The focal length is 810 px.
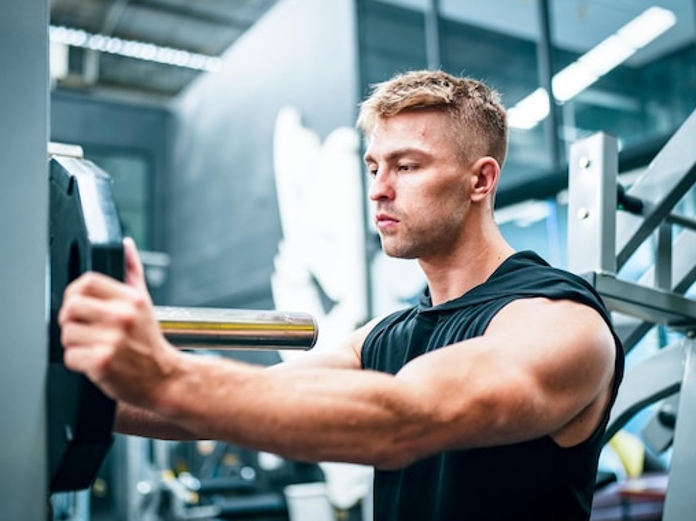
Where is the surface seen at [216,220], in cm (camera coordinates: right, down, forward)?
(-137, -42, 832)

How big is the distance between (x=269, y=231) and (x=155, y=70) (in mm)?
5159

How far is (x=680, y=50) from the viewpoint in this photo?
206 inches

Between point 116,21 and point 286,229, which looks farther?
point 116,21

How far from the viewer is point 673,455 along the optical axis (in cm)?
162

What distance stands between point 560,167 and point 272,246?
10.2 ft

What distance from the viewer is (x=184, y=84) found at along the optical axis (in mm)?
11786

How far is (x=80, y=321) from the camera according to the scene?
72cm

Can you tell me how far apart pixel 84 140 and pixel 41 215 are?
28.3 feet

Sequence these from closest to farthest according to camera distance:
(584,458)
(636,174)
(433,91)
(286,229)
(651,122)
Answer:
(584,458) < (433,91) < (636,174) < (651,122) < (286,229)

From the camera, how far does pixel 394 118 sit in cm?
139

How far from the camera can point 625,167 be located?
4351 mm

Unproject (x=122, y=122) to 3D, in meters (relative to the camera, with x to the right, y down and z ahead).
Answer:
(-2.61, -1.60, 9.24)

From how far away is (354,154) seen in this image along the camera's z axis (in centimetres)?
599

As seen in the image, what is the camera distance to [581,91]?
5.43 metres

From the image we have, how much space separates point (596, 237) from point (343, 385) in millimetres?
884

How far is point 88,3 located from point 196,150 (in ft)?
6.97

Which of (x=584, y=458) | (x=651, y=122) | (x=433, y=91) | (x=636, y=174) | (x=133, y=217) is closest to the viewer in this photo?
(x=584, y=458)

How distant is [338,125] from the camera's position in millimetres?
6185

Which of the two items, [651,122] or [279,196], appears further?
[279,196]

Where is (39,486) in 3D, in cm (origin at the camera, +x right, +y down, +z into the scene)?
(-30, 22, 76)

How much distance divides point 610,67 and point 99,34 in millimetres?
6377

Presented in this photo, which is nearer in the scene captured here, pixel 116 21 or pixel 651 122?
pixel 651 122
